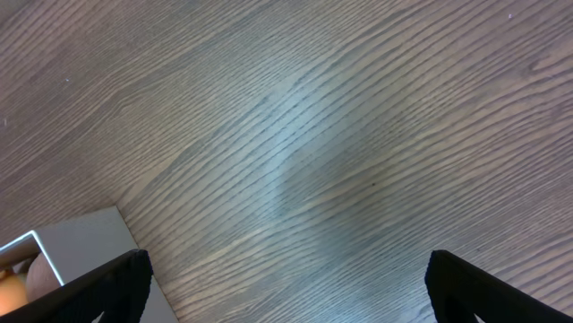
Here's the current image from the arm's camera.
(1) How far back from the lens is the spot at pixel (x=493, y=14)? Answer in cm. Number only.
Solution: 29.1
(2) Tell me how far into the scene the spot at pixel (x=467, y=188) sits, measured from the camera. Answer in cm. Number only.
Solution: 30.2
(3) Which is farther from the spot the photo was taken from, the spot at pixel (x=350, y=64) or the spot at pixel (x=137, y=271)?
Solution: spot at pixel (x=350, y=64)
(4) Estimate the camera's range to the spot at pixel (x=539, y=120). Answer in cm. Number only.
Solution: 29.1
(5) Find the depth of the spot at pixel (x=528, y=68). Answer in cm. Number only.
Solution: 29.0
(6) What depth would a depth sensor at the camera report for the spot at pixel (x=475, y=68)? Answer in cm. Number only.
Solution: 29.6
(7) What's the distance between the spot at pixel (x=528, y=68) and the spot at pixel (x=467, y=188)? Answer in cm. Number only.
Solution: 13.4
